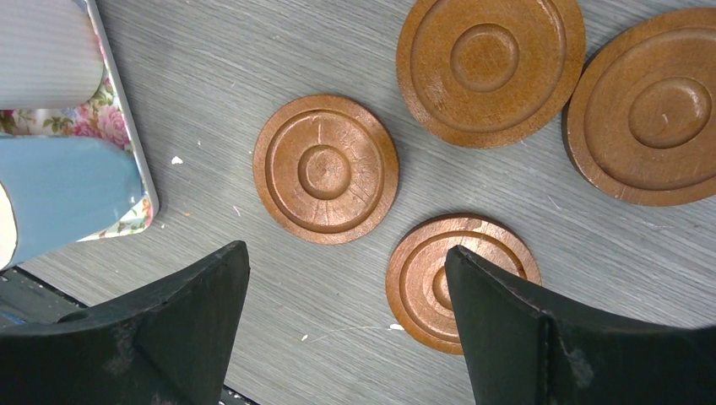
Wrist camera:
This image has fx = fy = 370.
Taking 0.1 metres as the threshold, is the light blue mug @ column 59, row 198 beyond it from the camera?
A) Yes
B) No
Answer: A
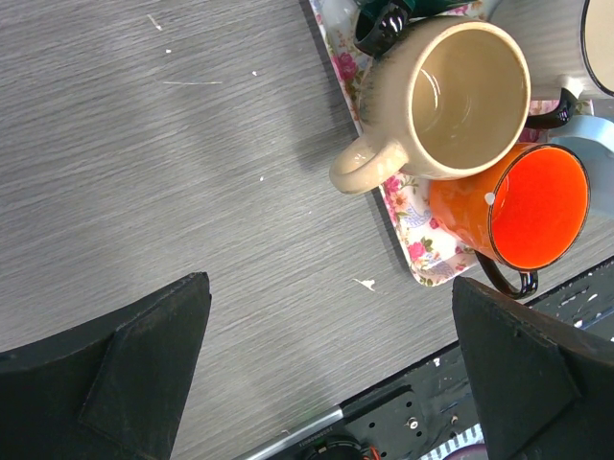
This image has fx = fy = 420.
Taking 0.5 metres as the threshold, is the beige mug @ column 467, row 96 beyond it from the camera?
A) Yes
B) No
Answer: B
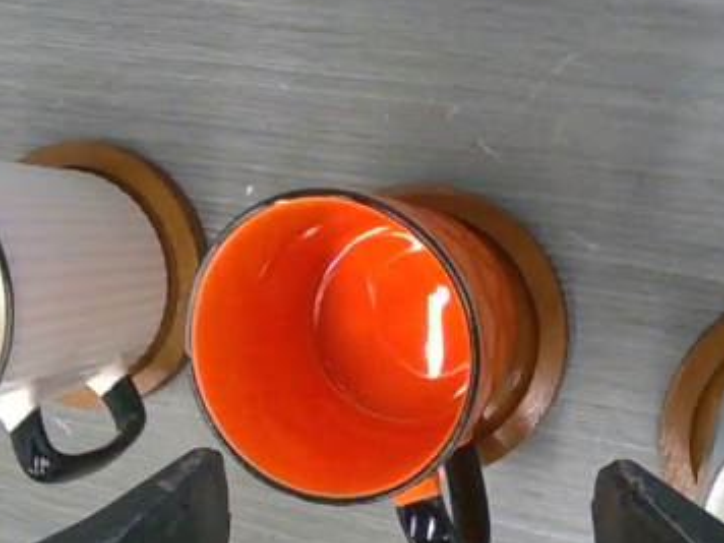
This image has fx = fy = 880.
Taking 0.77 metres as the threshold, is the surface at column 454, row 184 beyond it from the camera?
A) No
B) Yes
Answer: A
